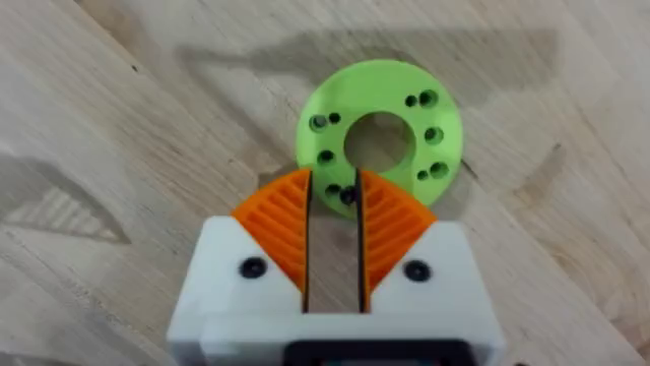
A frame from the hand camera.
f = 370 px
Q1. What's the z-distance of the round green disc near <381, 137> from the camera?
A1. 22 centimetres

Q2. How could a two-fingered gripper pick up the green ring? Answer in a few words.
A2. Pinch its rim between the fingers

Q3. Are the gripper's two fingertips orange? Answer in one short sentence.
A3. Yes, both fingertips are orange.

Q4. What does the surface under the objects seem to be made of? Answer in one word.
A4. Wood

